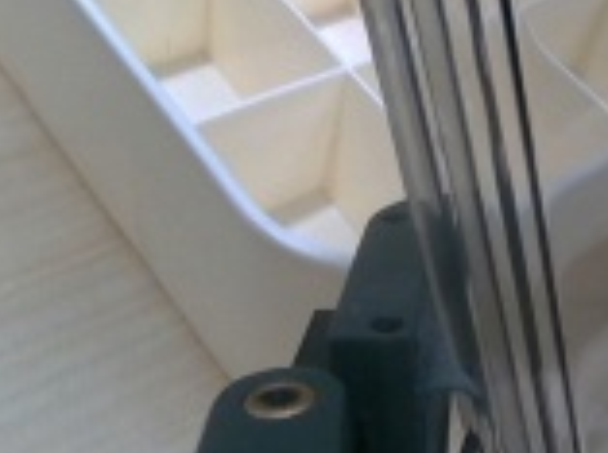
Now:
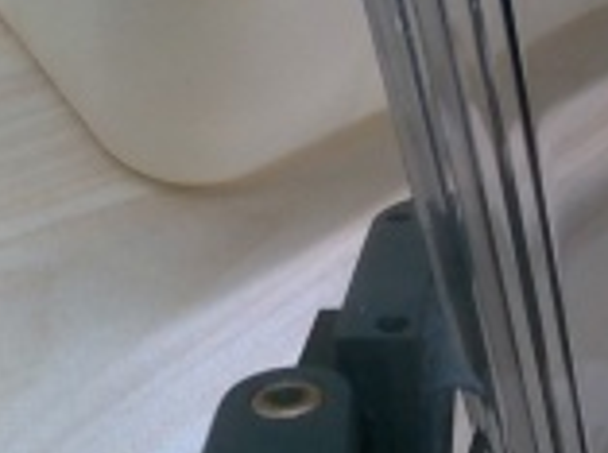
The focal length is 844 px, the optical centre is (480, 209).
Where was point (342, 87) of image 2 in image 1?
hidden
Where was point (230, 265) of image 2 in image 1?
out of view
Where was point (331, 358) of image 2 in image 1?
on the gripper
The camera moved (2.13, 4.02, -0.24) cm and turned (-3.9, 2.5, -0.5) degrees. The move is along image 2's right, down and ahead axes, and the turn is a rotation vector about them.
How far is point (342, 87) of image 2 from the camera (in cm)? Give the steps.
Match in image 1: hidden, so can't triangulate
Depth ~ 21.0 cm
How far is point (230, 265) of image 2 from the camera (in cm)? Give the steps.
Match in image 1: out of view, so can't triangulate
Depth ~ 20.4 cm
